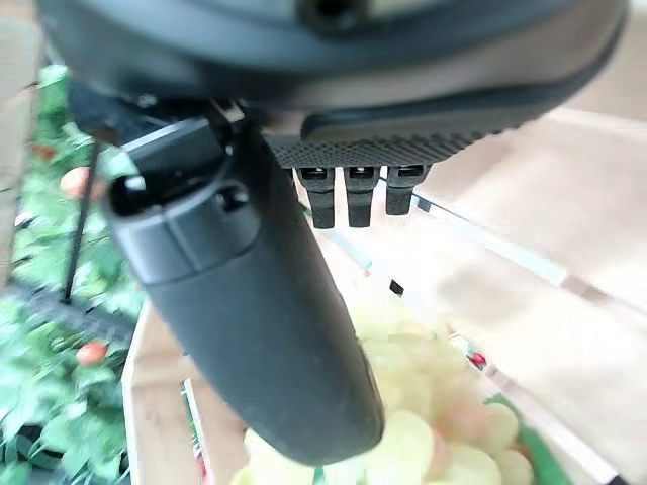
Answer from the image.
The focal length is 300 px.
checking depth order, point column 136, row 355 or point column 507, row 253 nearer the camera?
Point column 507, row 253.
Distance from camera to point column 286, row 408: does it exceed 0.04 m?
Yes.
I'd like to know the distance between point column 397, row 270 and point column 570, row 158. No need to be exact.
About 0.14 m.
